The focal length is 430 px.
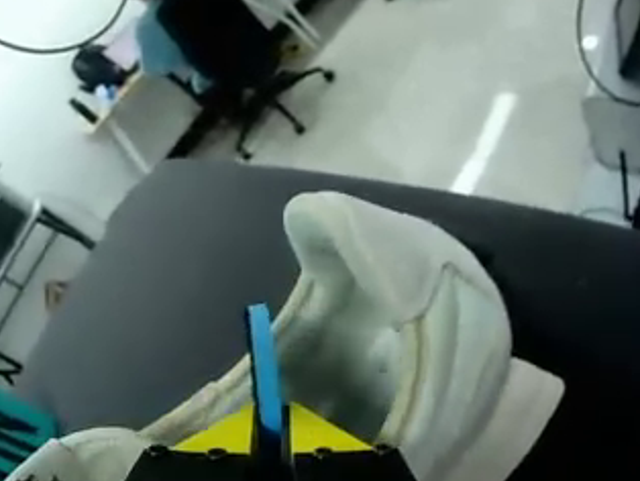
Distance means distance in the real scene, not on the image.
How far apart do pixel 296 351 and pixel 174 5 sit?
193.5cm

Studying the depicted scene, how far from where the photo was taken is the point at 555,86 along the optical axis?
1.240m

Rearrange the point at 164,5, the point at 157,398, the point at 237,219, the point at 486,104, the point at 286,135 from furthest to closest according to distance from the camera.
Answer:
the point at 286,135, the point at 164,5, the point at 486,104, the point at 237,219, the point at 157,398

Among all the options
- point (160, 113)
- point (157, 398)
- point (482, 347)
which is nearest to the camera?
point (482, 347)

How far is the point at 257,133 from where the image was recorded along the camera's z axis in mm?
2415

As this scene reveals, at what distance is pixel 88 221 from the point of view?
2621 mm

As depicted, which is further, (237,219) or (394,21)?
(394,21)

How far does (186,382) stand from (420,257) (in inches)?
9.96

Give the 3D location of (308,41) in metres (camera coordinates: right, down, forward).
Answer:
(-0.051, -1.332, 2.676)

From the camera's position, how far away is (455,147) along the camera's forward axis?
1.396 metres

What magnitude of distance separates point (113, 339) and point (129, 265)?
117mm

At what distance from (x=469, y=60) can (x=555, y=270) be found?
5.569 feet

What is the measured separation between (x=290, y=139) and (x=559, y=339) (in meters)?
2.061

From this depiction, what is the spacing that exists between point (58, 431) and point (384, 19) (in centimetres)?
253.8

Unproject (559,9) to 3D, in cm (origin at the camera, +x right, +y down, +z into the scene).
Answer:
(103.4, -96.1, 141.9)

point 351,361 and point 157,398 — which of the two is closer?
point 351,361

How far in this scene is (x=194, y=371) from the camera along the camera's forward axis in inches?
12.18

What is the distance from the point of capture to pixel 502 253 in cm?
20.9

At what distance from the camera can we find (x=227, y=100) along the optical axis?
226.8 centimetres

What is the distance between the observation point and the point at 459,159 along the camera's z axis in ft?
4.449

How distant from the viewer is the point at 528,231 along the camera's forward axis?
0.205 metres

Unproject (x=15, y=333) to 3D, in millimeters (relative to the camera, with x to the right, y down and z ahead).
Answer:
(-2156, 668, 2462)

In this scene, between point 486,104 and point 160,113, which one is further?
point 160,113
